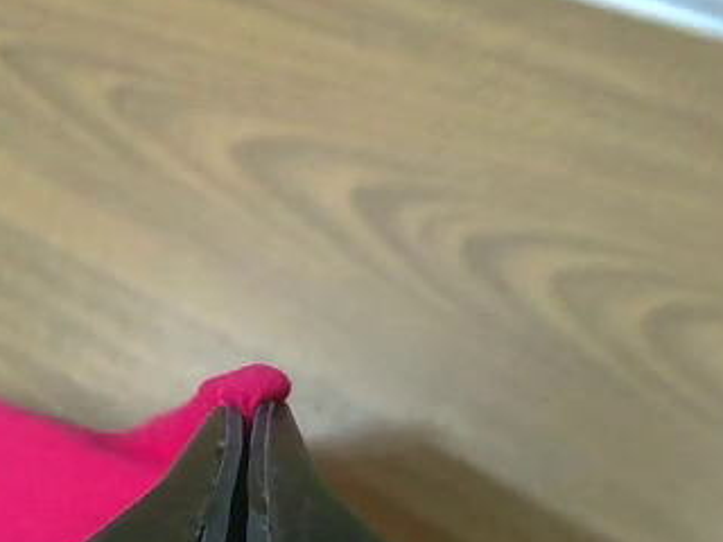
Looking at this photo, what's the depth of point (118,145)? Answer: Around 23.7 centimetres.
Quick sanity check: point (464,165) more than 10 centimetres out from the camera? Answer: Yes.
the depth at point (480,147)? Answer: Around 20.7 centimetres.
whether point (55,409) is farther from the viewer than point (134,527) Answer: Yes.
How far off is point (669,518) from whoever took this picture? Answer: Around 17.5 centimetres.
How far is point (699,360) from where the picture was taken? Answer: Around 18.2 centimetres.
